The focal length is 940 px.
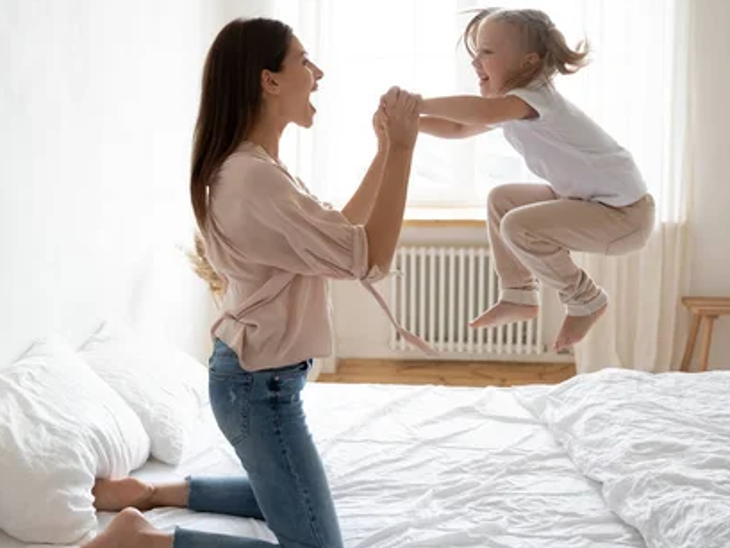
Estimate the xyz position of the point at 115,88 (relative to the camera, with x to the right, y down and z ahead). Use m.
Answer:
(-0.78, -0.58, 2.93)

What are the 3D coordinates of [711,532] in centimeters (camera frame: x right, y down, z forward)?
(63, 47, 174)

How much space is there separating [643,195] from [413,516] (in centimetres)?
90

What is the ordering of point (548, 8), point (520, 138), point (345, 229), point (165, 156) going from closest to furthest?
1. point (345, 229)
2. point (520, 138)
3. point (165, 156)
4. point (548, 8)

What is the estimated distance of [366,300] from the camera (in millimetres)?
4806

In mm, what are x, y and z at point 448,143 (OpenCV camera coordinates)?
(440, -685, 4961)

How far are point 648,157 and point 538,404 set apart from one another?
6.81ft

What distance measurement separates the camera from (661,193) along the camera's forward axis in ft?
14.4

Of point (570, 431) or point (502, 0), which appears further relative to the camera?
point (502, 0)

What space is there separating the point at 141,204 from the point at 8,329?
3.58 feet

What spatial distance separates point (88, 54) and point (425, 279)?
242 centimetres

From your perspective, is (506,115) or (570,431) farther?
(570,431)

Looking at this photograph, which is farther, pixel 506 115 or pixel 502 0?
pixel 502 0

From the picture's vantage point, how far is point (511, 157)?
4.74 m

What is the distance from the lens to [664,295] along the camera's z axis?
446cm

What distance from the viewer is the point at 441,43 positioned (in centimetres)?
478

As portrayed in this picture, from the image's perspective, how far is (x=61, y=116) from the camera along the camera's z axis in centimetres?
251

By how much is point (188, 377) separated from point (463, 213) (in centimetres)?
232

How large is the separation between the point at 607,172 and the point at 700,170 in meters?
2.55

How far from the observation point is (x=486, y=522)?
1.99m

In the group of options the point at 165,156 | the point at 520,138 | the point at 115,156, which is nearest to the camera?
the point at 520,138

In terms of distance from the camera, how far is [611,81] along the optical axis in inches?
173

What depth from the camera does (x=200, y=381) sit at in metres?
2.84
